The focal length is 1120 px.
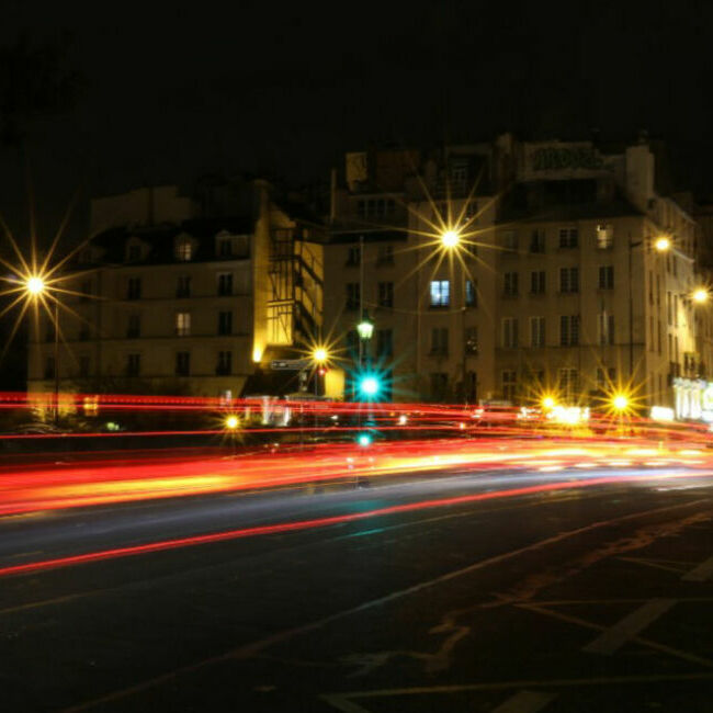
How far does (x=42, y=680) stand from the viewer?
7348 mm

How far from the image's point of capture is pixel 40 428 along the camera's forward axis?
47031mm

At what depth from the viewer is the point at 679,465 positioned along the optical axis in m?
35.0

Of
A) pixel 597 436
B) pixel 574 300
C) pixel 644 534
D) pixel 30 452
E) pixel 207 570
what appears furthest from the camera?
pixel 574 300

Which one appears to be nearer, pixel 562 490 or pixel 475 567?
pixel 475 567

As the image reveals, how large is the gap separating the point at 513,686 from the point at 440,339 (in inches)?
2600

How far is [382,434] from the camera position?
152 feet

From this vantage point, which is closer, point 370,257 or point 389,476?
point 389,476

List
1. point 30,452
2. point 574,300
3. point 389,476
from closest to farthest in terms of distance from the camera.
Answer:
point 389,476, point 30,452, point 574,300

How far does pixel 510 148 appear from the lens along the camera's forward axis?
249ft

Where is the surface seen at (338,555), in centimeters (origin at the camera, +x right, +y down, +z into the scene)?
(-22, 238, 1341)

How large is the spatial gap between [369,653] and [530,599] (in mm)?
2718

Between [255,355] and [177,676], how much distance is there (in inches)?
2694

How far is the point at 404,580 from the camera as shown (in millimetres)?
11500

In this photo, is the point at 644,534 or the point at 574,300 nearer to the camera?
the point at 644,534

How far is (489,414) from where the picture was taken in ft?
179

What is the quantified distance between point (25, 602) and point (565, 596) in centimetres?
498

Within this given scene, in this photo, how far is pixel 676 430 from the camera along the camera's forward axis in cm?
5372

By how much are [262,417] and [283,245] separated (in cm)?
2148

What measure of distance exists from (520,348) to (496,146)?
13.9 metres

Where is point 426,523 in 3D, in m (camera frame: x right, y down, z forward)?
(1.05, 2.51, 16.80)

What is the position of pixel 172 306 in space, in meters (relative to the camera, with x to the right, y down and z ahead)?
(-12.88, -3.50, 78.50)

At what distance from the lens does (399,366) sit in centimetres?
7350
